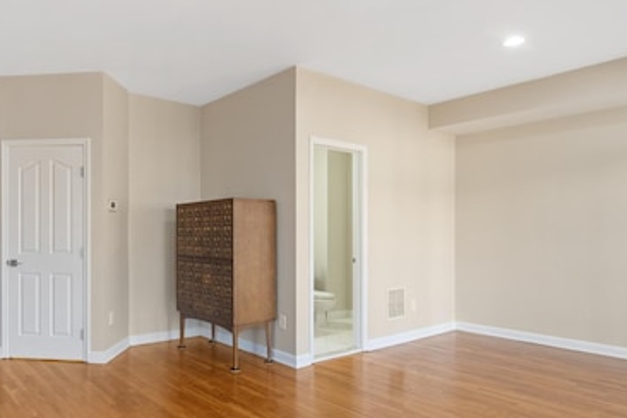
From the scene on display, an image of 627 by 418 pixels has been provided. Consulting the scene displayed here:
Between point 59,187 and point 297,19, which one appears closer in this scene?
point 297,19

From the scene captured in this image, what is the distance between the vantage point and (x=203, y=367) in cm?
399

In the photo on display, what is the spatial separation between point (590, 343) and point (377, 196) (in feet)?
8.45

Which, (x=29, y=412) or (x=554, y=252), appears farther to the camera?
(x=554, y=252)

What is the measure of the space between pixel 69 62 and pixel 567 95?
4551 millimetres

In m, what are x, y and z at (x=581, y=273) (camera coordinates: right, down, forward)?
(2.65, 0.68, 5.34)

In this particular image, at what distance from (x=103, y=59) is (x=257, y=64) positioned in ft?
4.38

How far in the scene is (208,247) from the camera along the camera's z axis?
424 centimetres

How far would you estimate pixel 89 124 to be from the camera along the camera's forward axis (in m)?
4.06

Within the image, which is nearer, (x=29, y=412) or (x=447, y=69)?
(x=29, y=412)

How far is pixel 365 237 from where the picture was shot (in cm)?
492

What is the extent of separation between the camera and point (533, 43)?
4145 millimetres

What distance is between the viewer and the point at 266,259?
13.9ft

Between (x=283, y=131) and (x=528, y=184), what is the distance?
9.78 feet

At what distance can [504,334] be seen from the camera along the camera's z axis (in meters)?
5.78

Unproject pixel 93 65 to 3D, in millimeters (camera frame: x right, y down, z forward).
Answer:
(-1984, -1285, 3911)

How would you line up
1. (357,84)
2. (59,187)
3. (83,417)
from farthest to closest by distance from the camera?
(357,84)
(59,187)
(83,417)

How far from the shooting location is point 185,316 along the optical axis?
14.9 ft

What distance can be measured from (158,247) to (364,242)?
219cm

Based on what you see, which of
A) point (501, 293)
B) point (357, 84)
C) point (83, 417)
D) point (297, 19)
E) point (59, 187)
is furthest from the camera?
point (501, 293)

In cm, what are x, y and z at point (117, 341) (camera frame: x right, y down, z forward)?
(-195, 132, 421)

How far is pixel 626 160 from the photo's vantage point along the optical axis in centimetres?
518

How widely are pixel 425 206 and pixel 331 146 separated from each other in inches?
68.5
